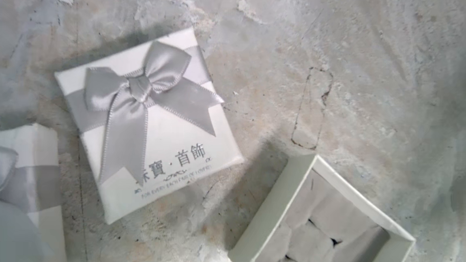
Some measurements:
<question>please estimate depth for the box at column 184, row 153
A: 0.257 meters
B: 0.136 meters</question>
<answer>B</answer>
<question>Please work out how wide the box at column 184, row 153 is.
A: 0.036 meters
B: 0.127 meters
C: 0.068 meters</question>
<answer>C</answer>
